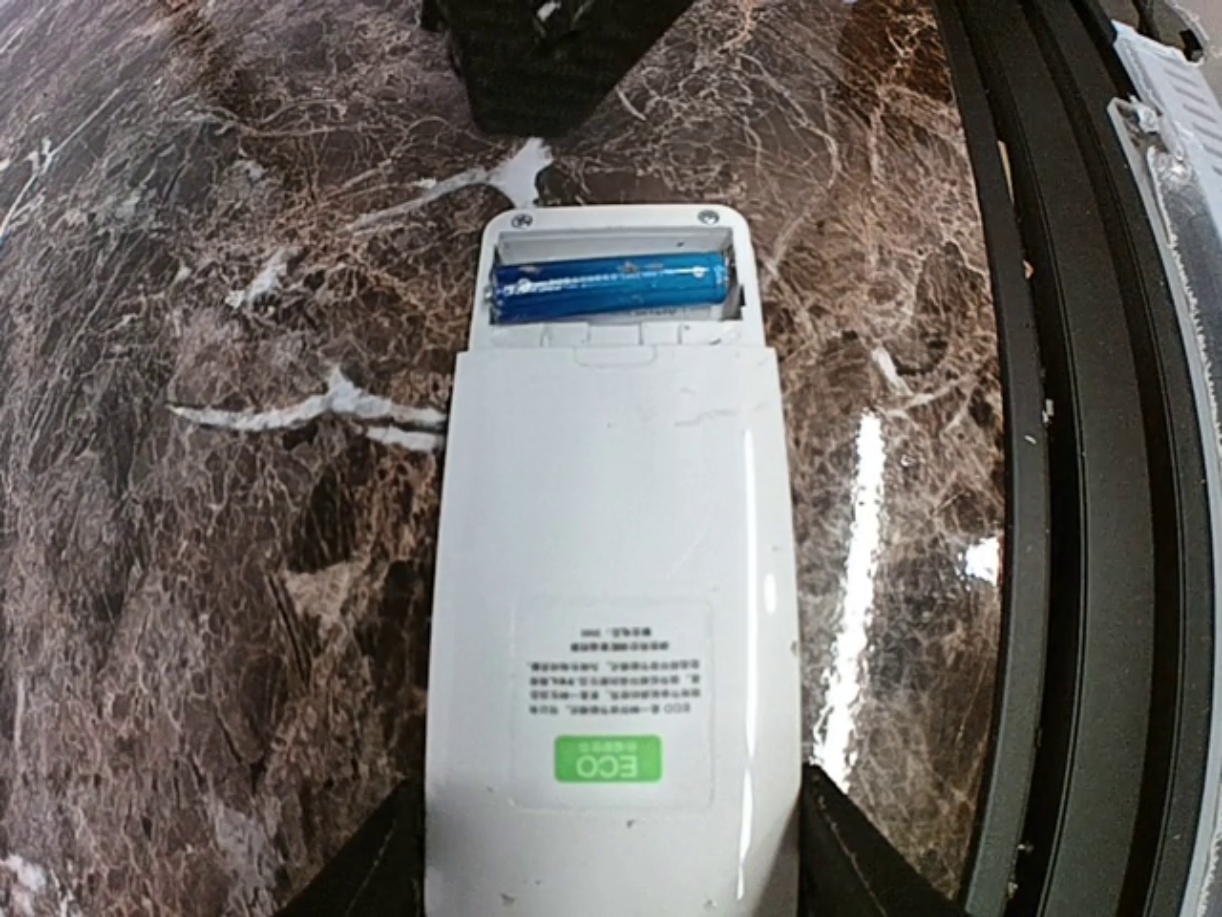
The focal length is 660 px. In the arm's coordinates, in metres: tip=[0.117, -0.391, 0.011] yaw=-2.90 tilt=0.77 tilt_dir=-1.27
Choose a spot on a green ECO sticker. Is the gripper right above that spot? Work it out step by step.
Green ECO sticker: at (587, 759)
Where the gripper would land: (610, 808)
Gap right in the image ≈ -0.003 m
Gap up in the image ≈ 0.009 m
Image right, in the arm's axes = (cos(yaw), sin(yaw)) = (cos(-2.90), sin(-2.90)) = (-0.971, -0.239)
Image up, in the arm's axes = (-sin(yaw), cos(yaw)) = (0.239, -0.971)
Move = gap right × image right + gap up × image up = -0.003 × (-0.971, -0.239) + 0.009 × (0.239, -0.971) = (0.005, -0.008) m
New position = tip + move = (0.117, -0.391) + (0.005, -0.008) = (0.122, -0.399) m
Length of the move = √(0.005² + (-0.008)²) = 0.009 m
Lined up (within 0.02 m)? 0.009 < 0.02, so yes
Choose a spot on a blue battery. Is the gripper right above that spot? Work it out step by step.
Blue battery: at (545, 291)
Where the gripper would land: (610, 808)
Gap right in the image ≈ -0.010 m
Gap up in the image ≈ 0.087 m
Image right, in the arm's axes = (cos(yaw), sin(yaw)) = (cos(-2.90), sin(-2.90)) = (-0.971, -0.239)
Image up, in the arm's axes = (-sin(yaw), cos(yaw)) = (0.239, -0.971)
Move = gap right × image right + gap up × image up = -0.010 × (-0.971, -0.239) + 0.087 × (0.239, -0.971) = (0.031, -0.082) m
New position = tip + move = (0.117, -0.391) + (0.031, -0.082) = (0.148, -0.473) m
Length of the move = √(0.031² + (-0.082)²) = 0.088 m
Lined up (within 0.02 m)? 0.088 ≥ 0.02, so no
